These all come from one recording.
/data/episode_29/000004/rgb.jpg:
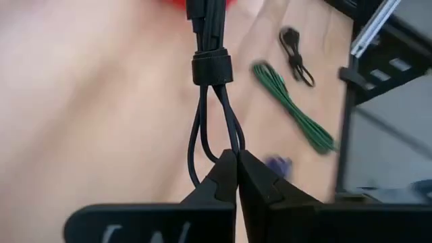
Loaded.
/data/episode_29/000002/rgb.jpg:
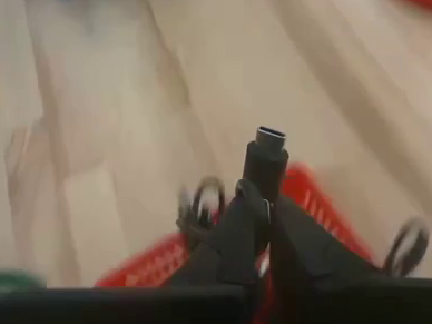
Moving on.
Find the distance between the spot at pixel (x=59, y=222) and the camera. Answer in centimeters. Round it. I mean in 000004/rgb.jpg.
19
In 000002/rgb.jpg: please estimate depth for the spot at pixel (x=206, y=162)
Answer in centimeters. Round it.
31
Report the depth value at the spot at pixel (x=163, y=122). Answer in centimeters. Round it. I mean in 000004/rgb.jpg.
26
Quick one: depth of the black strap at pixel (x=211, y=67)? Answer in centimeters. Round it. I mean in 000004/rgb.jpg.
10
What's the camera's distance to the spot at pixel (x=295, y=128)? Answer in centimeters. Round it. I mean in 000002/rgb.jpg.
30
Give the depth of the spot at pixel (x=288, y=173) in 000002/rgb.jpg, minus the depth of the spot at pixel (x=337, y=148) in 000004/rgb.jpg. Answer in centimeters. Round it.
-10
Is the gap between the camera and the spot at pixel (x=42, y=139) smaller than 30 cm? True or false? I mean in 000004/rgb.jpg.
true
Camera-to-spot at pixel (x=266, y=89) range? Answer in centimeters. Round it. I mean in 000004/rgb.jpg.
33
